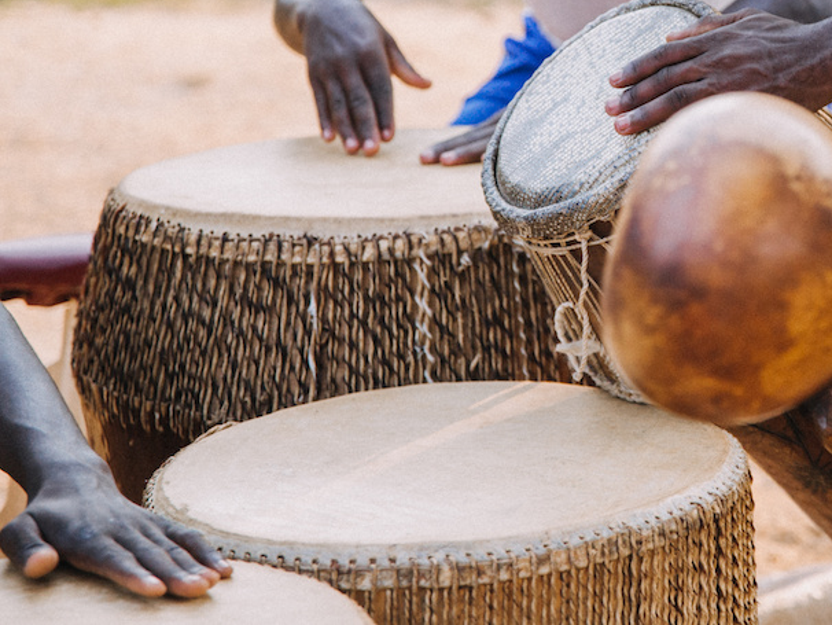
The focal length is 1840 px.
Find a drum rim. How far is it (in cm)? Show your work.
Position in the image: (486, 550)
Edge pixels: (144, 504), (750, 496)
Size in the image = √((750 − 144)² + (504 − 496)²) = 606 px
Actual size ≈ 44.2 cm
Depth = focal length × actual size ÷ size in the image = 1840 × 44.2 ÷ 606 = 134.2 cm
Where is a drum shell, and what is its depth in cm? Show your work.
Position in the image: (287, 319)
Edge pixels: (73, 348), (538, 286)
Size in the image = √((538 − 73)² + (348 − 286)²) = 469 px
Actual size ≈ 43.0 cm
Depth = focal length × actual size ÷ size in the image = 1840 × 43.0 ÷ 469 = 168.7 cm
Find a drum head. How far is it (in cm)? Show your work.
Position in the image: (442, 473)
Edge pixels: (146, 497), (739, 456)
Size in the image = √((739 − 146)² + (497 − 456)²) = 594 px
Actual size ≈ 46.8 cm
Depth = focal length × actual size ÷ size in the image = 1840 × 46.8 ÷ 594 = 145.0 cm
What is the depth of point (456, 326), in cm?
169.3
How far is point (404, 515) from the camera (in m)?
1.39
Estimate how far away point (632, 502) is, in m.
1.40
